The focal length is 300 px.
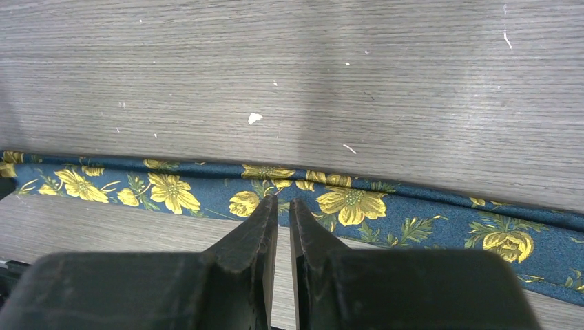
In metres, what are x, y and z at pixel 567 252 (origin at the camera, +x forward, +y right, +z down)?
(0.163, 0.154, 0.046)

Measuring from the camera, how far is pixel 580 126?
0.149 metres

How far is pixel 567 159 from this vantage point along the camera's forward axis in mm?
156

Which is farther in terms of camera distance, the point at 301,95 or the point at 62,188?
the point at 62,188

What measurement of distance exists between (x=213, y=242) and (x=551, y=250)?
0.747ft

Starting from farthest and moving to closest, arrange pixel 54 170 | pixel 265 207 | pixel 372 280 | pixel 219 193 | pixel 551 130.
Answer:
pixel 54 170
pixel 219 193
pixel 551 130
pixel 265 207
pixel 372 280

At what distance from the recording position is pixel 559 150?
156 mm

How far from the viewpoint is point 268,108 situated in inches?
7.52

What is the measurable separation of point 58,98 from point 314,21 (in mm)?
213

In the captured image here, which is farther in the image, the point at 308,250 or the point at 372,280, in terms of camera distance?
the point at 308,250

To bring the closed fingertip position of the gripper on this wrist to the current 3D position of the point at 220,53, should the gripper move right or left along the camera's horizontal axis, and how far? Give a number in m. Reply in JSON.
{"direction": "left", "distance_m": 0.039}

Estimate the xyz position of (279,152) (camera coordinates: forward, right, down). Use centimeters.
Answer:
(20.1, -0.6, -1.1)

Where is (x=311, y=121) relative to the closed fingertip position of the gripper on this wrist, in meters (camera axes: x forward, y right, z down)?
(0.037, 0.018, -0.048)

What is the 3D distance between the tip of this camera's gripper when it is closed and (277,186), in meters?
0.052

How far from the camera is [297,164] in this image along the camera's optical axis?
0.201m

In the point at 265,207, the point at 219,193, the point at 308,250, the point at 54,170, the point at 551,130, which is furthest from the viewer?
the point at 54,170

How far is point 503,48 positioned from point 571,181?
0.270 ft

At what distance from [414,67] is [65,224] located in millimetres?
342

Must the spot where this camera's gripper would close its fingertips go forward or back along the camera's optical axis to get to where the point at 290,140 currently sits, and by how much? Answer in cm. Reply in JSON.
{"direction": "forward", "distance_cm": 4.6}

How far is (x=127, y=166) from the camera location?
0.233 metres

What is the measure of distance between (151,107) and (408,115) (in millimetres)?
174

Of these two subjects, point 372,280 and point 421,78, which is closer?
point 372,280

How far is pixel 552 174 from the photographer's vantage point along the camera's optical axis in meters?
0.161

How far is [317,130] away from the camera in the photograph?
18.8 cm

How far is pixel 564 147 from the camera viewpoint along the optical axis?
0.507ft

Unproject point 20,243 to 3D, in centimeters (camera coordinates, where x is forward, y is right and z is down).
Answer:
(33.2, -30.2, 8.5)

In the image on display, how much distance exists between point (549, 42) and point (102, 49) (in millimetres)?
265
